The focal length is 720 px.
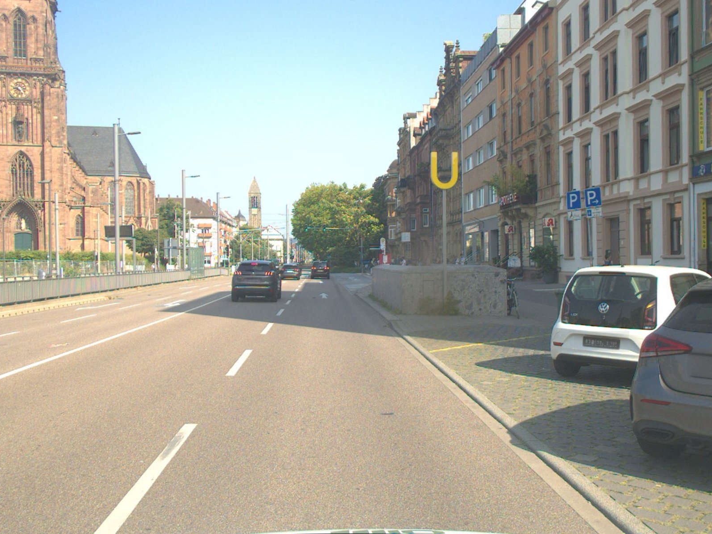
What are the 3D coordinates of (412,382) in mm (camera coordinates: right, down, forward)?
(728, 1417, 9305)

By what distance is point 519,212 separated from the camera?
46.1 metres

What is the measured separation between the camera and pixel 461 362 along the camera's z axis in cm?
1108

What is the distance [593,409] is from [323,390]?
3070mm

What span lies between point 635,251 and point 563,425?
26.3 m

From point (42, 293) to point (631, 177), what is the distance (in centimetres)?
2488

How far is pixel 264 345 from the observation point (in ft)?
44.0

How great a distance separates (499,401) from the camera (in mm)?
7884

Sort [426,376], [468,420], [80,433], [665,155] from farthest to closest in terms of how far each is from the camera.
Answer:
[665,155], [426,376], [468,420], [80,433]

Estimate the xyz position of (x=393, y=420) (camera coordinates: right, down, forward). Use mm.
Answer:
(363, 1430, 7016)

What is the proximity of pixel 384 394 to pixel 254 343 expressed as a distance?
5.78 metres

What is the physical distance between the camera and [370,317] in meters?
20.3

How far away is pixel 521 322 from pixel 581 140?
70.4ft

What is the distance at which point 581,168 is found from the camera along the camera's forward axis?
37031 millimetres

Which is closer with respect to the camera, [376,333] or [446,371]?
[446,371]

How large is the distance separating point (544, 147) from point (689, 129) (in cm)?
1651

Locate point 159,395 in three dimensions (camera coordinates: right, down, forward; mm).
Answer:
(-2235, 1401, 8182)

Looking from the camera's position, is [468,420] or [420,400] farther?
[420,400]

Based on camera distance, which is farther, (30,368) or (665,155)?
(665,155)

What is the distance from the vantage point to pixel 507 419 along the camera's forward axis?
6960mm

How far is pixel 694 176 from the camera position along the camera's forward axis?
25.8m

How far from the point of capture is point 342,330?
16687 mm

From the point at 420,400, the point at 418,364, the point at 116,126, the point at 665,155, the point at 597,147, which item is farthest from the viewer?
the point at 116,126
